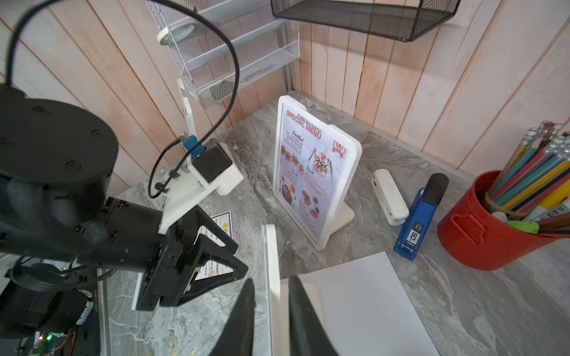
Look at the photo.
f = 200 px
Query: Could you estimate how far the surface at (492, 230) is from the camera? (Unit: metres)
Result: 0.256
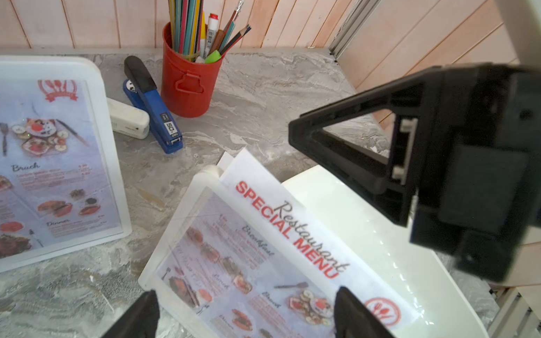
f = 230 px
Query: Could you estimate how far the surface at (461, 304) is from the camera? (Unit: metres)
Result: 0.394
